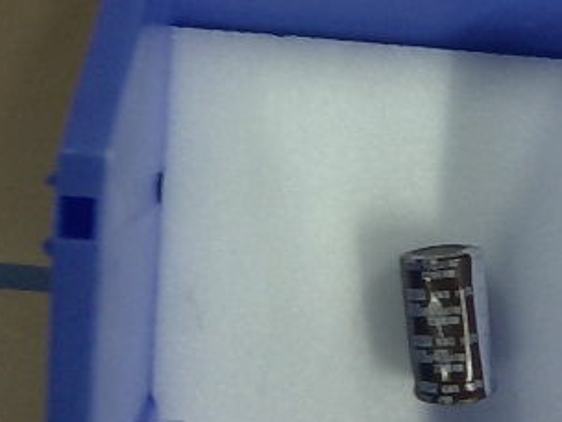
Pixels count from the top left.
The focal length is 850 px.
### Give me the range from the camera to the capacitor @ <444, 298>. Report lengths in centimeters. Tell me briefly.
The capacitor @ <444, 298> sits 30.5 centimeters from the camera.

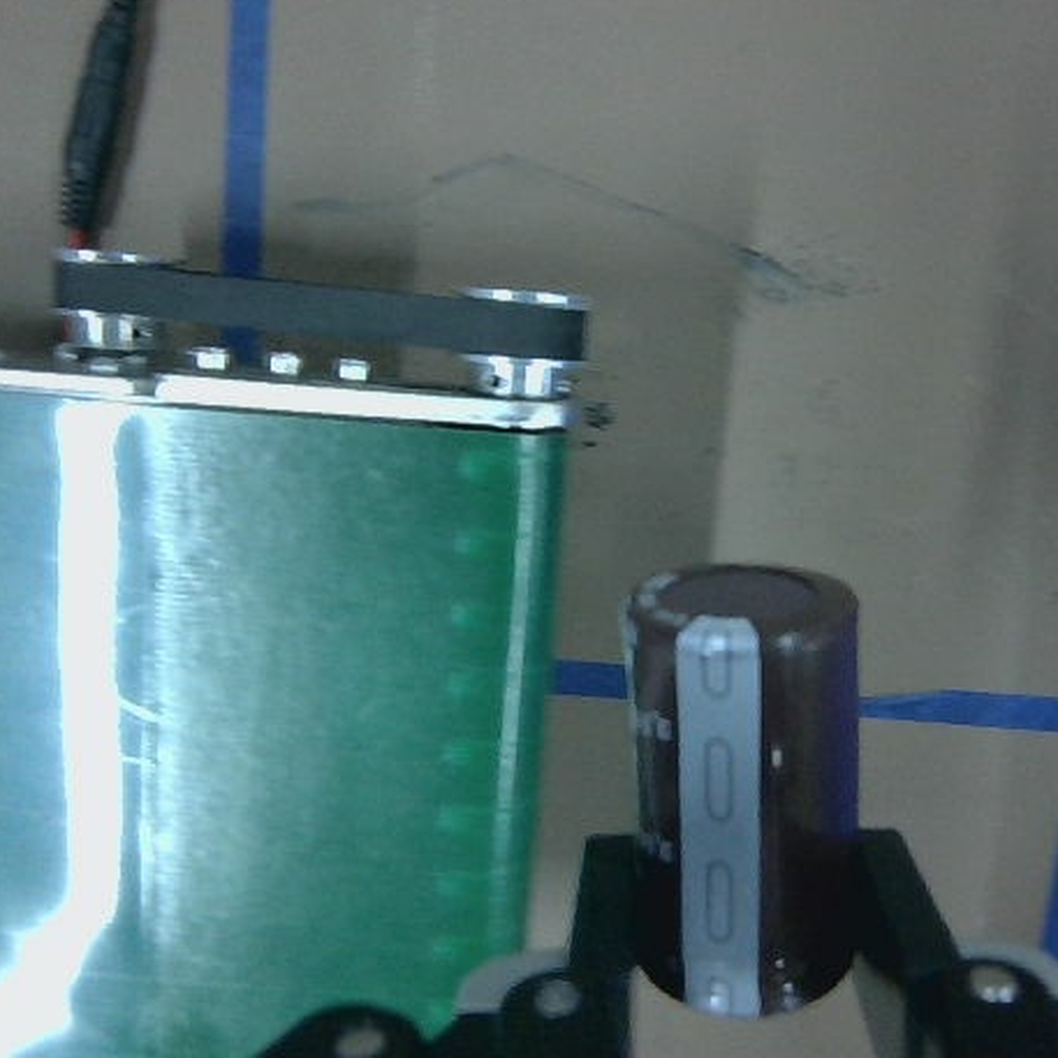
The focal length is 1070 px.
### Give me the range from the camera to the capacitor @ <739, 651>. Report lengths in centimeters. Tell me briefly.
The capacitor @ <739, 651> sits 12.9 centimeters from the camera.

